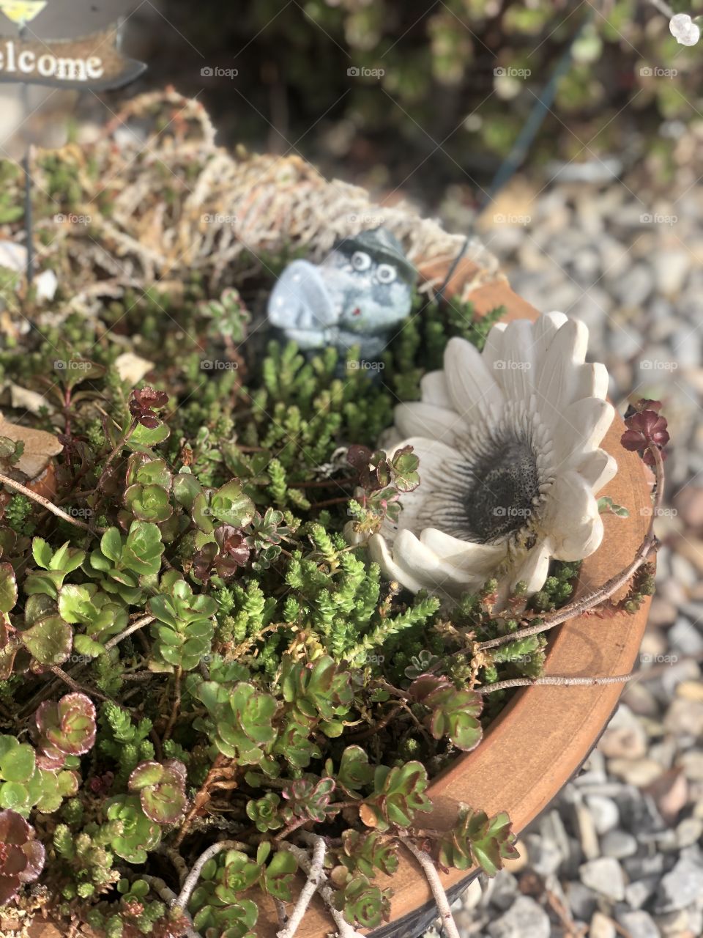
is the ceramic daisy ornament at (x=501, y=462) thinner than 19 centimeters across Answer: Yes
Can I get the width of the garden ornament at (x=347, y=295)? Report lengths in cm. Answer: The garden ornament at (x=347, y=295): about 6.0 centimeters.
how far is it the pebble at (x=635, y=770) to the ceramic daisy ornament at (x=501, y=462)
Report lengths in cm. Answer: Just about 21.3 centimeters.
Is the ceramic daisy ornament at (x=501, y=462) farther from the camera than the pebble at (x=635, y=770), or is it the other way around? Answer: The pebble is deeper.
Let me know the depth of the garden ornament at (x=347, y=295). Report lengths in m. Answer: 0.555 meters, roughly.
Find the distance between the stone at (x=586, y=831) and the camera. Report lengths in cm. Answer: I'd estimate 59.7 centimeters.
